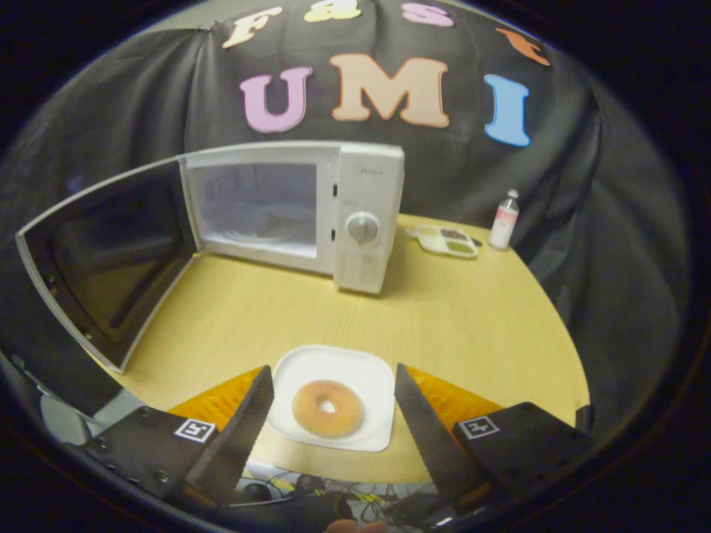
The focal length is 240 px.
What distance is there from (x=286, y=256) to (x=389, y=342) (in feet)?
0.82

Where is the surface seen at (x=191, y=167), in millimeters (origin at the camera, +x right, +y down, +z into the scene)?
(-300, -215, 329)

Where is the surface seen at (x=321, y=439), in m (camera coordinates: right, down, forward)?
(-0.031, 0.208, 0.187)

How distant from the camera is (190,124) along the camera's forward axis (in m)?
0.58

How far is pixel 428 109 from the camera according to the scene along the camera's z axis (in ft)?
1.79

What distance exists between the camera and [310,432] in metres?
0.19

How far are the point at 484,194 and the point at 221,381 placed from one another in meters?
0.87

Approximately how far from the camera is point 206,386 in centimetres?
21.5

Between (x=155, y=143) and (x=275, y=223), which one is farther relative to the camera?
(x=155, y=143)

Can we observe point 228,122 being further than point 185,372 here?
Yes

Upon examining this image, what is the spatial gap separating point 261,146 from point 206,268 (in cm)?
29.6

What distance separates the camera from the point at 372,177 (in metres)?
0.28

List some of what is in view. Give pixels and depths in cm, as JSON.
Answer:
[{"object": "white microwave", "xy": [369, 215], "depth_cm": 31.1}, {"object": "white square plate", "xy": [369, 374], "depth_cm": 26.7}, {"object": "little bottle", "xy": [505, 209], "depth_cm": 54.9}, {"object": "small divided dish", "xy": [447, 240], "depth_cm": 58.1}, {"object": "wooden table", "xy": [466, 326], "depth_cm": 35.3}, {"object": "doughnut", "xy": [327, 407], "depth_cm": 21.8}]

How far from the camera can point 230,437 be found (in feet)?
0.19

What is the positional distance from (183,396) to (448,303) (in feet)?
1.46

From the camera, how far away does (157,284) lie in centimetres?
30.2

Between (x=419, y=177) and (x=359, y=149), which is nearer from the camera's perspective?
(x=359, y=149)

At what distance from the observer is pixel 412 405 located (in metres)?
0.11
